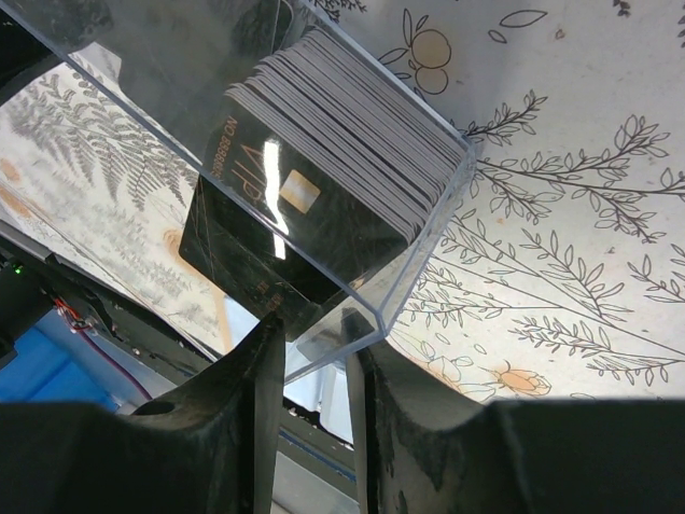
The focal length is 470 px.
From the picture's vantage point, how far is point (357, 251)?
0.334ft

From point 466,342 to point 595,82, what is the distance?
113 mm

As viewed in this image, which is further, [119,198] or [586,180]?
[119,198]

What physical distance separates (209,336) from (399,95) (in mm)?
268

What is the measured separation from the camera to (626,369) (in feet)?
0.513

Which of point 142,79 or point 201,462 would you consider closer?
point 201,462

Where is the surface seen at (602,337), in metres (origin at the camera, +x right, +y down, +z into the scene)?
(0.083, 0.026, 0.152)

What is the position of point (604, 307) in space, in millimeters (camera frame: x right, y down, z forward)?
(79, 15, 144)

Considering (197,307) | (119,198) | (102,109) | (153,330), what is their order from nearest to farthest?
1. (102,109)
2. (119,198)
3. (197,307)
4. (153,330)

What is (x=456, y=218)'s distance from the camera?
148mm

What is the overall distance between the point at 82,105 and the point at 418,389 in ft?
0.690

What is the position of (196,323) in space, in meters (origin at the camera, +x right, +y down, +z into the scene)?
(-0.109, 0.050, 0.340)

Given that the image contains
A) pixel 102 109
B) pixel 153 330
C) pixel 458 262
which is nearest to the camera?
pixel 458 262

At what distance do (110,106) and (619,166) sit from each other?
7.73 inches

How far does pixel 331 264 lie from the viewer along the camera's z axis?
101mm

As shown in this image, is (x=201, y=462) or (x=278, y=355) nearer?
(x=201, y=462)

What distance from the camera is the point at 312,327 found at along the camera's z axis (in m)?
0.136

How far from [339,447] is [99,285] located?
253mm

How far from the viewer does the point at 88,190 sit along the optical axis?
0.903 feet

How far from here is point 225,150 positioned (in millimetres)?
100

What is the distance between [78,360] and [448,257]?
2.546ft

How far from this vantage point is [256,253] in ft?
0.447

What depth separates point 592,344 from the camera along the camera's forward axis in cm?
15.6
